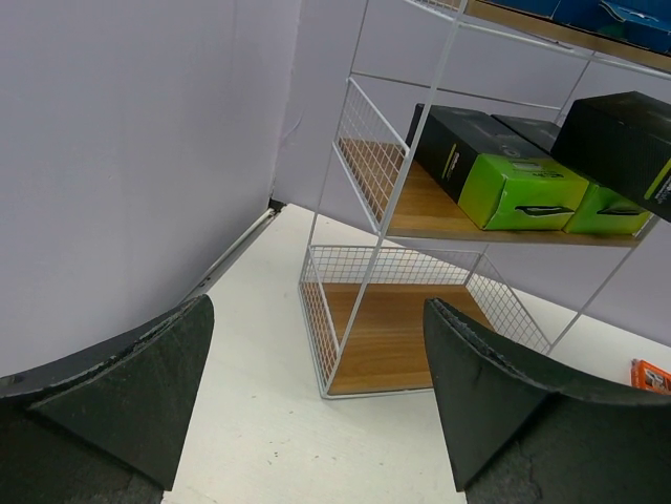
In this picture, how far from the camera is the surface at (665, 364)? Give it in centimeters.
Its depth is about 67.8 cm.
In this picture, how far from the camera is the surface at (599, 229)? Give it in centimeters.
Its depth is about 41.0 cm.
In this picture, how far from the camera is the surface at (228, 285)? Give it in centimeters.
Its depth is about 60.1 cm.
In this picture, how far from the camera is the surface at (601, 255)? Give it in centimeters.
Its depth is about 68.7 cm.
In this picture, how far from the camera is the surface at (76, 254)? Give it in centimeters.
Its depth is about 36.1 cm.
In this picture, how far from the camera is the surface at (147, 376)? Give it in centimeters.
Its depth is about 9.7 cm.
